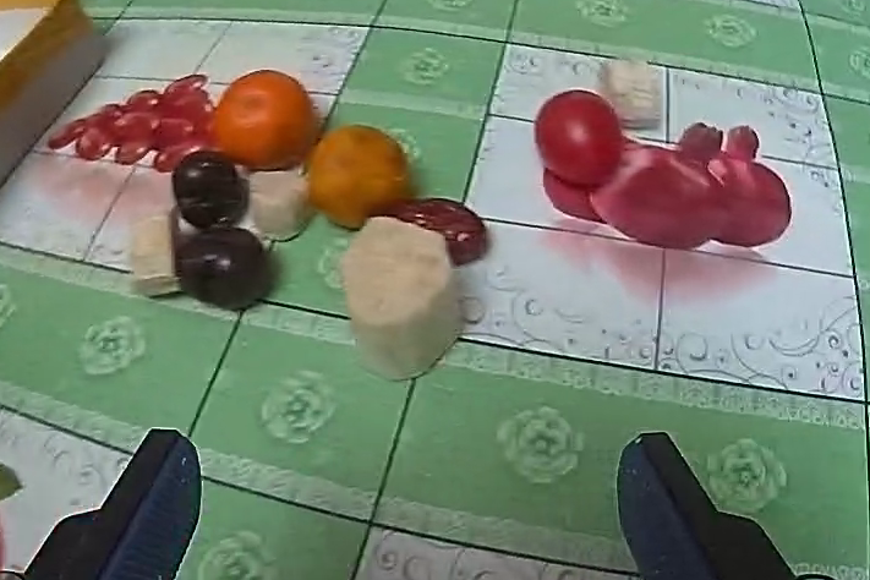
Operator: width of the beige wedge-shaped chunk at (403, 293)?
Robot: 2.8 centimetres
Operator: How long is the beige wedge-shaped chunk at (403, 293) at its longest point?
Robot: 4.3 centimetres
Operator: farther from camera: the beige wedge-shaped chunk at (403, 293) or the orange at (355, 171)?
Robot: the orange
